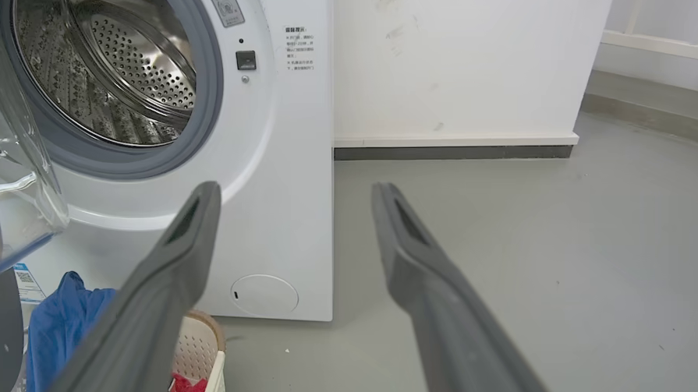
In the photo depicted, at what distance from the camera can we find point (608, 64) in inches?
61.98

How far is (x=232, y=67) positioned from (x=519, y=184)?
35.71 inches

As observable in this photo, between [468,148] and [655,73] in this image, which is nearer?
[468,148]

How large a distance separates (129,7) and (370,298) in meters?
0.79

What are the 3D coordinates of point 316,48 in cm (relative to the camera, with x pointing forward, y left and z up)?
(41.0, 3.6, 16.0)

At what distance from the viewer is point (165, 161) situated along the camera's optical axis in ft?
1.67

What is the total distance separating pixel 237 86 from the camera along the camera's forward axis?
452 mm

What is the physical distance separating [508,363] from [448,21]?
104.1 cm

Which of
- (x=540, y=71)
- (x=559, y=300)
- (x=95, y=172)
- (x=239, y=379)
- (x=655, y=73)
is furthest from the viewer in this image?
(x=655, y=73)

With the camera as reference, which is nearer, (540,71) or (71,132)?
(71,132)

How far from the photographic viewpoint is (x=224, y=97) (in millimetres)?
460

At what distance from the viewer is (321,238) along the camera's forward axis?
1.892ft

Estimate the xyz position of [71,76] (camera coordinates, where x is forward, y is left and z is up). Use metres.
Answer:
(0.706, 0.576, 0.248)

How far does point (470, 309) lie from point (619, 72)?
1863 millimetres

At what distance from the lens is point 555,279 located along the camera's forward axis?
848mm

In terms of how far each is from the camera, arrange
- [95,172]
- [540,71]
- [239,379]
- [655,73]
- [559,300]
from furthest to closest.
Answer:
1. [655,73]
2. [540,71]
3. [559,300]
4. [239,379]
5. [95,172]

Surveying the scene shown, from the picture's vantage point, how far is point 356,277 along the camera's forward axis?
0.83 meters

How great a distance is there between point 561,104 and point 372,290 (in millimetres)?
766

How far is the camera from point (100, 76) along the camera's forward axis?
0.78 m

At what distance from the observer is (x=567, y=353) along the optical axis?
71.4 cm

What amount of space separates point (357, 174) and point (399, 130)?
0.17 metres

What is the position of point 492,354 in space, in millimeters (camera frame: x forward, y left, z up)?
(70, -24, -27)
